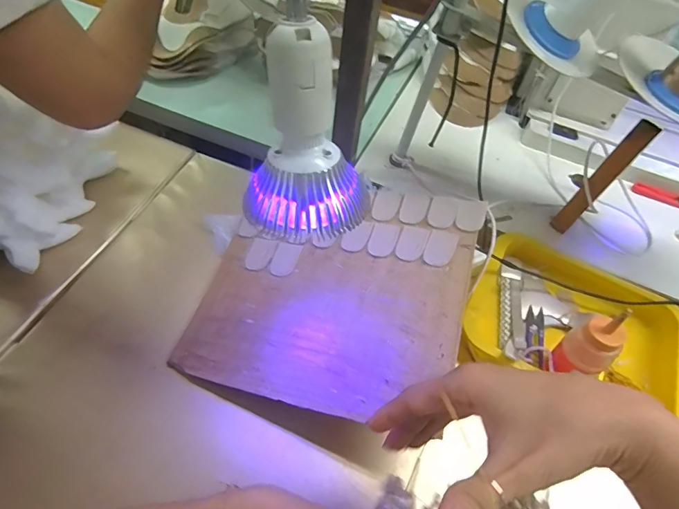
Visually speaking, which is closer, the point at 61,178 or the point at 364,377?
the point at 364,377

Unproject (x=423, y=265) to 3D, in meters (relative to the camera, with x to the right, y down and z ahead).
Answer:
(0.095, 0.012, 0.466)

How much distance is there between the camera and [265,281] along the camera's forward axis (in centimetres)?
50.0

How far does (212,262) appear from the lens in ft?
1.75

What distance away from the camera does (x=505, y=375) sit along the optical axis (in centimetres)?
23.4

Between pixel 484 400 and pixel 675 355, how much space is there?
414 mm

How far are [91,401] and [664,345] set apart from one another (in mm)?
665

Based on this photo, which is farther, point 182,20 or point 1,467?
point 182,20

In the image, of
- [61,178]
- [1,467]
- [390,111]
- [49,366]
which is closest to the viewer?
[1,467]

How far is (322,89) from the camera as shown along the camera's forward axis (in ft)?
0.78

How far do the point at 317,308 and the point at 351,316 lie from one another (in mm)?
42

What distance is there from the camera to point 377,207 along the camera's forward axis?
20.54 inches

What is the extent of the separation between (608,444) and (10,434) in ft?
1.66

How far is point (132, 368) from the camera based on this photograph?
1.480 feet

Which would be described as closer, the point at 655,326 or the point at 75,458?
the point at 75,458

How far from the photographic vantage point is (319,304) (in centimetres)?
46.9

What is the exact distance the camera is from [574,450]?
0.645ft

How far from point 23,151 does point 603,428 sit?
1.938 ft

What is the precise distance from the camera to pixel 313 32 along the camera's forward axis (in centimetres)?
21.9

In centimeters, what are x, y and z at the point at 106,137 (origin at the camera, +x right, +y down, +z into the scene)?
(-32.9, -16.6, 58.0)

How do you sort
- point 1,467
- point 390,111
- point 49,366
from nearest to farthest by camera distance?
point 1,467 < point 49,366 < point 390,111

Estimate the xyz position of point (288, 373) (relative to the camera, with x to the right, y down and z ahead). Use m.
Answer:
(-0.053, 0.125, 0.428)
